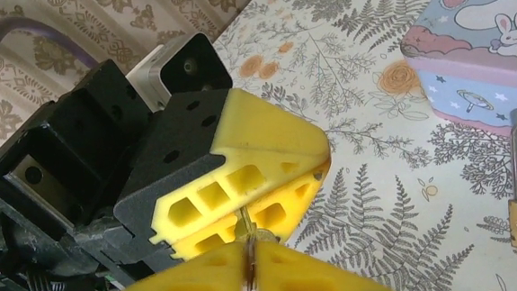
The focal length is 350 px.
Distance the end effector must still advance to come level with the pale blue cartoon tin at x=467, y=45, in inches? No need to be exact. 5 inches
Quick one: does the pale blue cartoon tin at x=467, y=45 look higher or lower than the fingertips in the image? higher
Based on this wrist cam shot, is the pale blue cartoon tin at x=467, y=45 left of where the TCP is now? no
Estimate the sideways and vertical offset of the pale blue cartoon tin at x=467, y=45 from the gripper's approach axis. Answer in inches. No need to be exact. right 5 inches / up 1 inch
